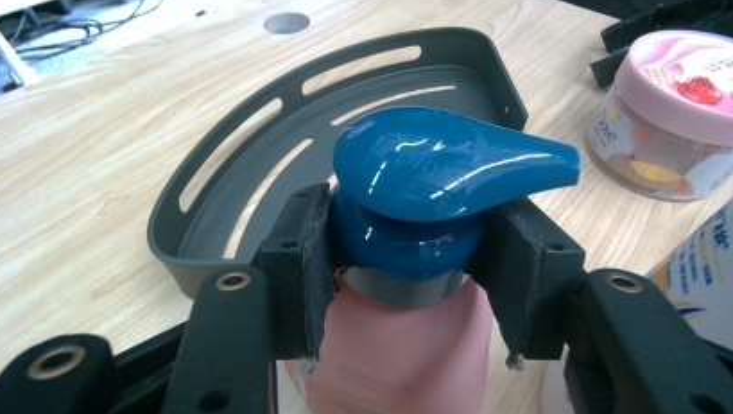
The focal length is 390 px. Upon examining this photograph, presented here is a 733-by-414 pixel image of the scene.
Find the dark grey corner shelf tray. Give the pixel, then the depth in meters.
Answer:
[212, 169], 0.273 meters

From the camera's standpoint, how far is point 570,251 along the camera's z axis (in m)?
0.073

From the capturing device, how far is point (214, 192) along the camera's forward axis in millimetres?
262

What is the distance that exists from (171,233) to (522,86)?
302mm

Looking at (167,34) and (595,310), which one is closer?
(595,310)

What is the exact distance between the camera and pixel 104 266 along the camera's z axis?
23.0cm

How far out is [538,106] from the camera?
0.324 metres

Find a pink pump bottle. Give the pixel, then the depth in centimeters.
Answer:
(396,346), 10.0 centimeters

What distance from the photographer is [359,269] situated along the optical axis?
9.4 cm

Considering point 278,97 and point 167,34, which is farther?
point 167,34

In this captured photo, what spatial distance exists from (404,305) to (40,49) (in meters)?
2.034

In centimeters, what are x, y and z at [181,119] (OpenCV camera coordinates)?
(-15.0, -7.2, 31.6)

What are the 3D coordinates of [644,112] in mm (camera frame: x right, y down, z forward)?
(168, -57, 232)

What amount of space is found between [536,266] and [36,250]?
0.938 feet

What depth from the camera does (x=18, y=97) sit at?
336 mm

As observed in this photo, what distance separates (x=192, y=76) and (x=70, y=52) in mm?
1601

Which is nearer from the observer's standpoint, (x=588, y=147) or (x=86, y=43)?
(x=588, y=147)

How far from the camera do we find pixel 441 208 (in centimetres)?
7.8

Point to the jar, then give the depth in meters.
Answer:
[674,104], 0.217 meters

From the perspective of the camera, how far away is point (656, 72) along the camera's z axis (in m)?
0.230
